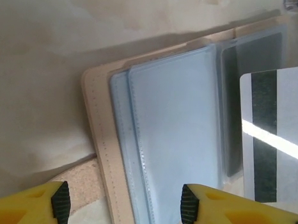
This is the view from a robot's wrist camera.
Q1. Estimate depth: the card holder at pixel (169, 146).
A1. Looks like 13.7 cm.

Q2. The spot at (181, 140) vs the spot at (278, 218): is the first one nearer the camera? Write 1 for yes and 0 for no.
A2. 0

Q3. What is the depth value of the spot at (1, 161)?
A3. Around 9.1 cm.

